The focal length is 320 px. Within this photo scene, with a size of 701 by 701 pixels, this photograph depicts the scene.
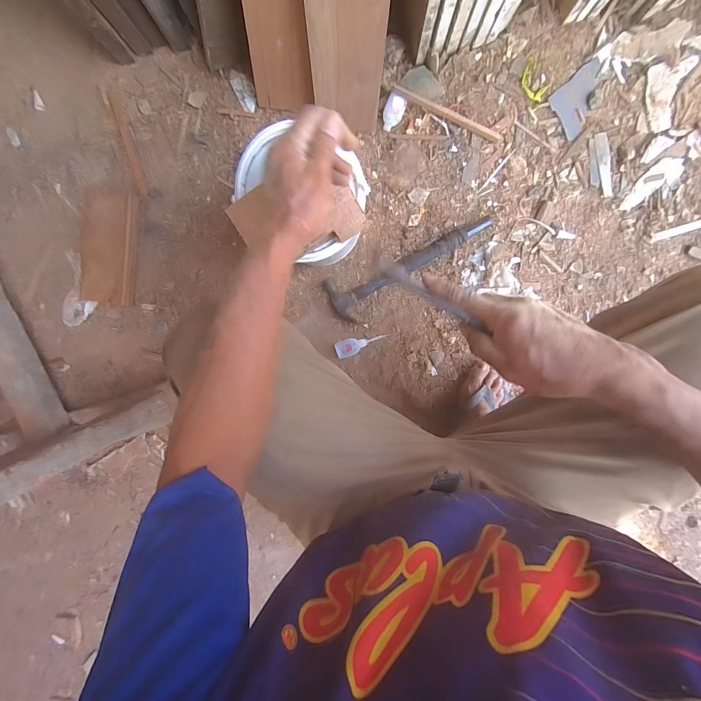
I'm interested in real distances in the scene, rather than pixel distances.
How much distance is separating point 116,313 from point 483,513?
73.0cm

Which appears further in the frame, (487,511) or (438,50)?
(438,50)

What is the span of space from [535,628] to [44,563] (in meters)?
1.082

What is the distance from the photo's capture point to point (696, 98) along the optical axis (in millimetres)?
578

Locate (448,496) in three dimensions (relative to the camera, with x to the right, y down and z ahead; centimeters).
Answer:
(8.8, 13.1, 29.1)

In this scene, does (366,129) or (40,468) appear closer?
(40,468)

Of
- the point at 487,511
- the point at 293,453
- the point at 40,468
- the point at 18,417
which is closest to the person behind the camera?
the point at 487,511

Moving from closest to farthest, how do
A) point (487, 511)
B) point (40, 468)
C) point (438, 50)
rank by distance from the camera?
point (487, 511), point (40, 468), point (438, 50)

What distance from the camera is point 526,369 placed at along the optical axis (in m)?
0.273

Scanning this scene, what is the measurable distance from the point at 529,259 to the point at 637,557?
1.808 feet

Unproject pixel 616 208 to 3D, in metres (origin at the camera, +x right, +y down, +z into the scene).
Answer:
(0.510, -0.272, 0.620)

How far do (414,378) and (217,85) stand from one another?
0.681 m

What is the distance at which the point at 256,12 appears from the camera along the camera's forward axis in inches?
17.45

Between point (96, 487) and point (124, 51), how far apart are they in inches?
34.35

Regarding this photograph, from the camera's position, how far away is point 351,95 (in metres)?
0.534

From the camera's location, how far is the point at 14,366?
0.605 meters

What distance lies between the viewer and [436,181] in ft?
2.024

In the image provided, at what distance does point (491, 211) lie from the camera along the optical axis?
626mm

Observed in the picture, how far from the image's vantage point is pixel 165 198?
0.627 meters

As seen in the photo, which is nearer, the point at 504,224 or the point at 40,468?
the point at 40,468

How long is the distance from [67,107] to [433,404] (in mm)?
944

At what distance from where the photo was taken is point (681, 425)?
230 mm

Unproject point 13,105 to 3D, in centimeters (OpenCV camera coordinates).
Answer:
(-68.7, -49.9, 66.0)
